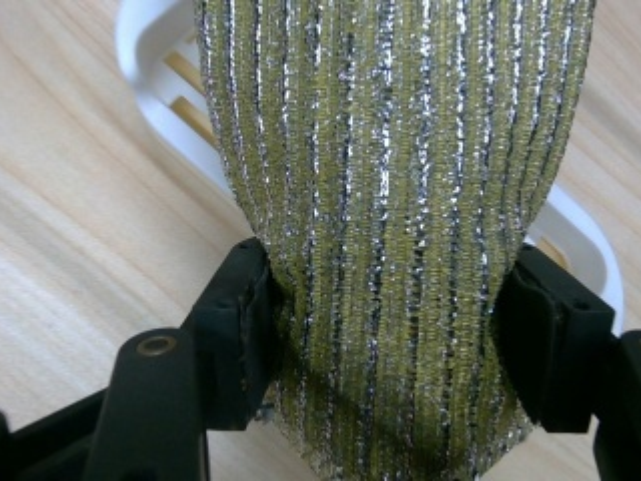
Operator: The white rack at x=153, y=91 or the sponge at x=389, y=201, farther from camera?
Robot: The white rack is the farther one.
